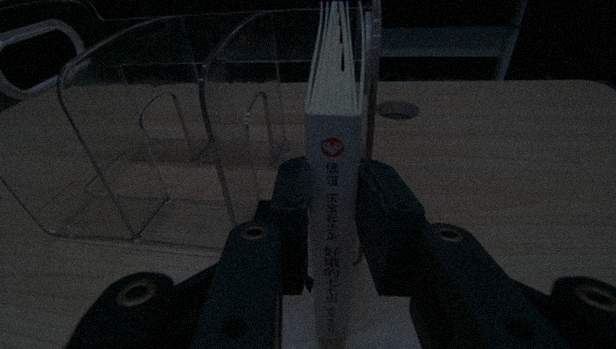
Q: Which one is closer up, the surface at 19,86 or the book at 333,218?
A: The book at 333,218
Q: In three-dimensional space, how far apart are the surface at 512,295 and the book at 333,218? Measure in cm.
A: Around 5.6 cm
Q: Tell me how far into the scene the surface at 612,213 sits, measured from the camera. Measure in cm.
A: Around 22.0 cm
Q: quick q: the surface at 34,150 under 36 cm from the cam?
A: Yes
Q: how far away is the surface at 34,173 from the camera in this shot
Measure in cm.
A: Around 22.5 cm
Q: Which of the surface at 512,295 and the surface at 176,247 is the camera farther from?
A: The surface at 176,247
